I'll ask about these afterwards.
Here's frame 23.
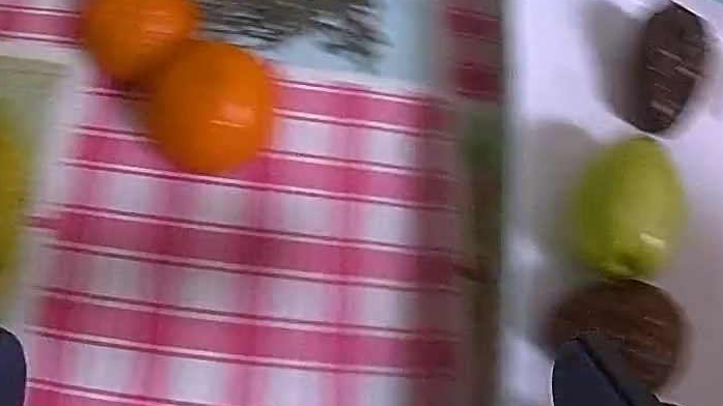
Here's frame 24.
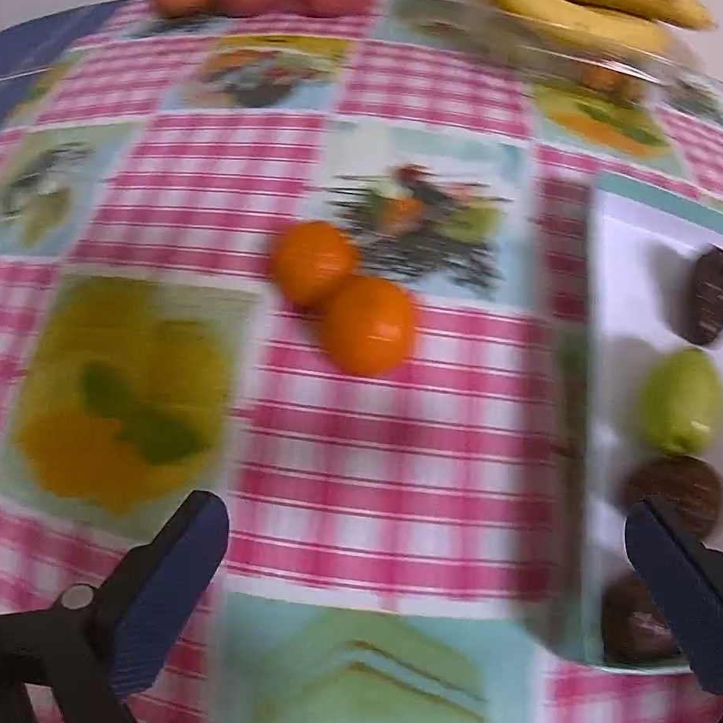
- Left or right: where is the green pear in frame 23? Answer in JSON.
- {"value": "right"}
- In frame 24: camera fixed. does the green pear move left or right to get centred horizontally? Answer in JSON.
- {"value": "left"}
